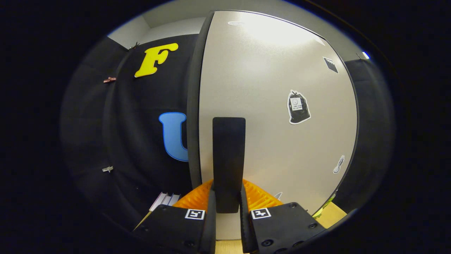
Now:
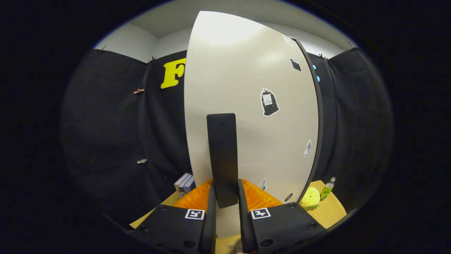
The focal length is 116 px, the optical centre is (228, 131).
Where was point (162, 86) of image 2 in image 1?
[136, 75]
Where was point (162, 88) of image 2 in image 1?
[136, 76]
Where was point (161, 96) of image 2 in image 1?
[132, 87]
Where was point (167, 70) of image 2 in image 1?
[147, 56]
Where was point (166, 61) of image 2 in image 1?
[150, 46]
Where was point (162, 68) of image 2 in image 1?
[142, 54]
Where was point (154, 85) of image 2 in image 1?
[128, 73]
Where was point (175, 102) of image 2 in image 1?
[149, 95]
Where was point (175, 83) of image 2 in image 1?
[152, 72]
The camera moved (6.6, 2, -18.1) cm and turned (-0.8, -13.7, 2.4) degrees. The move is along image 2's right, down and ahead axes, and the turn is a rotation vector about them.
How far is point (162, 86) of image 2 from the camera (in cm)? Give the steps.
Same point in image 1: (136, 75)
Lens distortion: too large to triangulate
Estimated depth ≈ 79.5 cm
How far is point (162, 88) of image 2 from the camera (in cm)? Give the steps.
Same point in image 1: (136, 76)
Lens distortion: too large to triangulate
Estimated depth ≈ 79.7 cm
